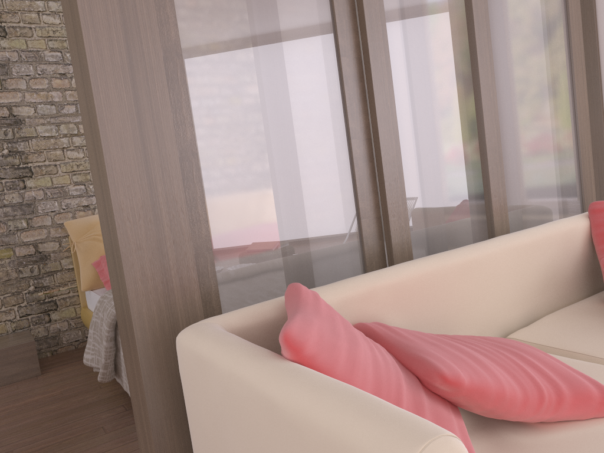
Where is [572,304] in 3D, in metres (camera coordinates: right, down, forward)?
(1.06, 0.30, 2.04)

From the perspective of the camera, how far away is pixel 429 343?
133cm

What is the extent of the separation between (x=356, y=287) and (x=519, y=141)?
1.27 metres

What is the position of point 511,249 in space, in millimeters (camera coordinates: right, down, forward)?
(763, 83, 1904)

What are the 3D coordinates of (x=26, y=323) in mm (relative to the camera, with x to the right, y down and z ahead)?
(-2010, 707, 3812)

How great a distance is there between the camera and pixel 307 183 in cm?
185

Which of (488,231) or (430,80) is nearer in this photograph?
(430,80)

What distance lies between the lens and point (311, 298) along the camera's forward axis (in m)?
1.31

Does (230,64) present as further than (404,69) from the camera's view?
No

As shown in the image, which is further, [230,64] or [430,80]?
[430,80]

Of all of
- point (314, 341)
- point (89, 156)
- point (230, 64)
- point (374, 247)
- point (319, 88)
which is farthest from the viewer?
point (374, 247)

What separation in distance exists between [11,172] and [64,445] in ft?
7.15

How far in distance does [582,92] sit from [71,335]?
374cm

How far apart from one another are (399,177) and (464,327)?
1.98 feet

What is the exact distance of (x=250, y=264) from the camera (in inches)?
68.1

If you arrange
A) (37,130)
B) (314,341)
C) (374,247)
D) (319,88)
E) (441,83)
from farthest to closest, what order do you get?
(37,130) > (441,83) > (374,247) > (319,88) > (314,341)

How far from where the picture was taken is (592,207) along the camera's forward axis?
2.19 m

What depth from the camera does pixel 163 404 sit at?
4.78 feet

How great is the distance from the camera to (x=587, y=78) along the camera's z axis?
3.60 m

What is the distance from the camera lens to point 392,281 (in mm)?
1597

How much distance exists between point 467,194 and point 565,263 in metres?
0.47

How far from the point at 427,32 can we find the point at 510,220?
88cm

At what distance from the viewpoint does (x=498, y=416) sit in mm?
1139
